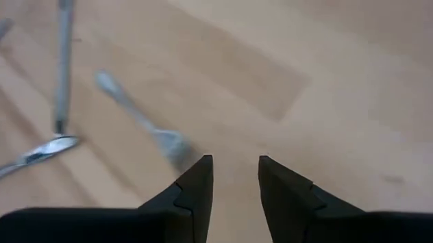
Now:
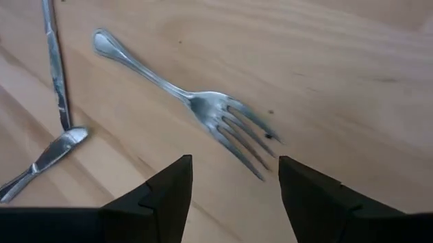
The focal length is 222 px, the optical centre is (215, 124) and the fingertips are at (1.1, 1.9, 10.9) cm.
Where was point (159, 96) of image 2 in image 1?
[139, 126]
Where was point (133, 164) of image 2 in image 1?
[111, 173]
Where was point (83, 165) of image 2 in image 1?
[67, 166]
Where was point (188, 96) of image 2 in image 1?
[158, 131]
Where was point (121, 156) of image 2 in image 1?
[102, 164]
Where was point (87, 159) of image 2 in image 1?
[71, 161]
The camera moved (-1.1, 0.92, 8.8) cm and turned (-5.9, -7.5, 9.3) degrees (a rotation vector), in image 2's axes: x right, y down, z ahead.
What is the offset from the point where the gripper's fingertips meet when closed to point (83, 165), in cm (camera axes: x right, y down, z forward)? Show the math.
Same point in image 1: (67, 166)
Lens distortion: small
With the camera's turn undone = (67, 166) rotated by (5.9, 7.5, -9.3) degrees = (114, 160)
Shift in x = 114 − 83 = 31 px
Pixels from centre = 114 − 215 = -101 px
Depth = (focal length × move right − pixels from centre × move ahead) / shift = (222 × (-1.1) − (-101) × 8.8) / 31 = (-244.2 − (-888.8)) / 31 = 644.6 / 31 = 20.8 cm
Right of the camera = (x − centre x) × depth / focal length = (83 − 215) × 20.8 / 222 = -12.4 cm
Down from the camera = (y − centre y) × depth / focal length = (165 − 124) × 20.8 / 222 = 3.8 cm
Offset = (right, down, depth) − fingertips = (-12.4, 3.8, 20.8) − (1.1, 1.9, 10.9) = (-13.5, 1.9, 9.9) cm
Between the fingers? no
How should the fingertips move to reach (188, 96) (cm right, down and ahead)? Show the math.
Same point in image 1: (158, 131)
Lens distortion: small
With the camera's turn undone = (158, 131) rotated by (5.9, 7.5, -9.3) degrees = (188, 115)
Shift in y = 115 − 96 = 19 px
Pixels from centre = 115 − 124 = -9 px
Depth = (focal length × move down − pixels from centre × move ahead) / shift = (222 × 0.92 − (-9) × 8.8) / 19 = (204.24 − (-79.2)) / 19 = 283.44 / 19 = 14.9 cm
Right of the camera = (x − centre x) × depth / focal length = (188 − 215) × 14.9 / 222 = -1.8 cm
Down from the camera = (y − centre y) × depth / focal length = (96 − 124) × 14.9 / 222 = -1.9 cm
Offset = (right, down, depth) − fingertips = (-1.8, -1.9, 14.9) − (1.1, 1.9, 10.9) = (-2.9, -3.8, 4.0) cm
Between the fingers? no
